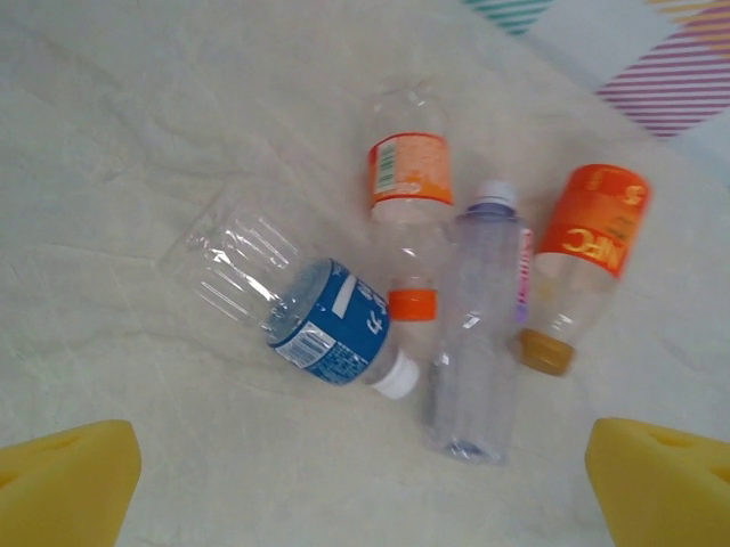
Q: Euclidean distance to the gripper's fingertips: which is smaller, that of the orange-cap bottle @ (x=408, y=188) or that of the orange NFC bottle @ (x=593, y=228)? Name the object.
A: The orange-cap bottle.
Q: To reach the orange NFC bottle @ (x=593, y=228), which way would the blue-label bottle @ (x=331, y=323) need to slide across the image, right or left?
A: Right.
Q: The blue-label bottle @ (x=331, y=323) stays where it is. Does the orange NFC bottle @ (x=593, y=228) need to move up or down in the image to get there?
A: Down.
